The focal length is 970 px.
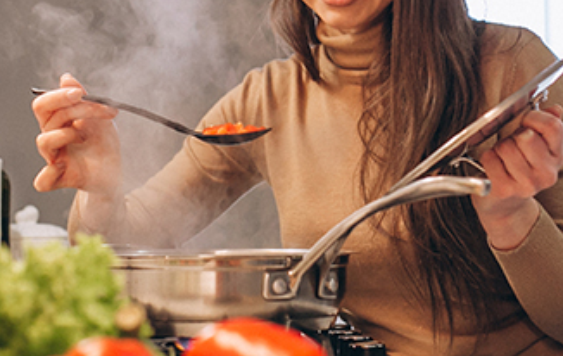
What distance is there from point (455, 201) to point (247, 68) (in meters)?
0.81

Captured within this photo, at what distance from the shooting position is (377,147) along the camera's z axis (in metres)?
1.60

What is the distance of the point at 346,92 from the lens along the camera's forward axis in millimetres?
1732

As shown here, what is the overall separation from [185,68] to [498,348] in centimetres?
97

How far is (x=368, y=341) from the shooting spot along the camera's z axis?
106 cm

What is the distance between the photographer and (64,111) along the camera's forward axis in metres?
1.40

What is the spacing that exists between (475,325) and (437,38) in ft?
1.46

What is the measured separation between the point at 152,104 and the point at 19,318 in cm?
149

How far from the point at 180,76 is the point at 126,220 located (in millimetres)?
536

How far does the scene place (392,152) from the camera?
155cm

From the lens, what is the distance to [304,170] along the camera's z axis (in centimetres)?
169

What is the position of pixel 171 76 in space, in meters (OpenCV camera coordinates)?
(-0.24, -0.22, 2.10)

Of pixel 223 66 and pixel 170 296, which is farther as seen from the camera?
pixel 223 66

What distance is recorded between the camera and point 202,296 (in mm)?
952

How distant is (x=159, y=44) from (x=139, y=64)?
0.21 feet

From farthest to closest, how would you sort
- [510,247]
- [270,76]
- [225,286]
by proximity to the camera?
[270,76]
[510,247]
[225,286]

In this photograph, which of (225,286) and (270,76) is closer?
(225,286)

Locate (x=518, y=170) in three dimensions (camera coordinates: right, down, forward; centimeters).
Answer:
(26, -1, 111)

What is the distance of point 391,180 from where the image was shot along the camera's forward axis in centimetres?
154

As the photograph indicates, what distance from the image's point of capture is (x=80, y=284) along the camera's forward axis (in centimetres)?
68

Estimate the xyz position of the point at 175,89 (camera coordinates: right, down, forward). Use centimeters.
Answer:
(-23, -19, 210)

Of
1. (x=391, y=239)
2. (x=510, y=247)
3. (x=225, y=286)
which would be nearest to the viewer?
(x=225, y=286)

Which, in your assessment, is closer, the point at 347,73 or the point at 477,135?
the point at 477,135
